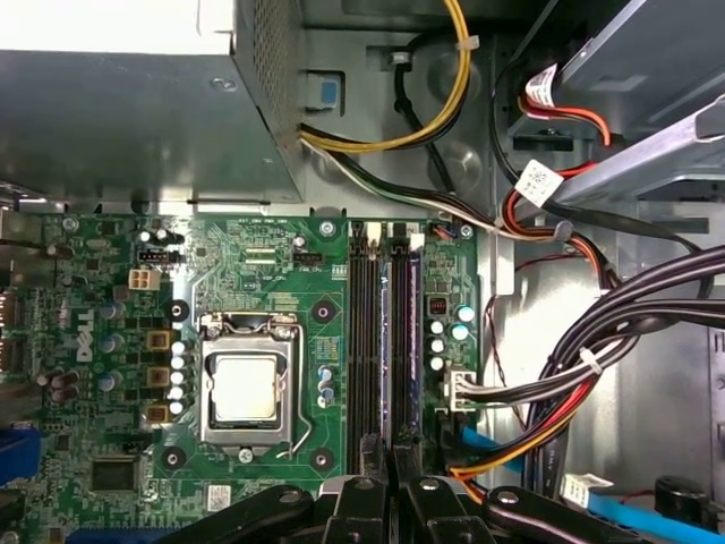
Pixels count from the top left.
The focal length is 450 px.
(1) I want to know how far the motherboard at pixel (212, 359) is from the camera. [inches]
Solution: Around 8.9 in.
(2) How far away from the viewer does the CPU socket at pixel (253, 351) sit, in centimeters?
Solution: Estimated at 22.6 cm.
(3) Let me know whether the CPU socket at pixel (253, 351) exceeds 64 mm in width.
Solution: No
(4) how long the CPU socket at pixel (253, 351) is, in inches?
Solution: close to 2.7 in
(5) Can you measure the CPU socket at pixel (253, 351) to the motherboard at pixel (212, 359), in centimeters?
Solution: 2.1 cm
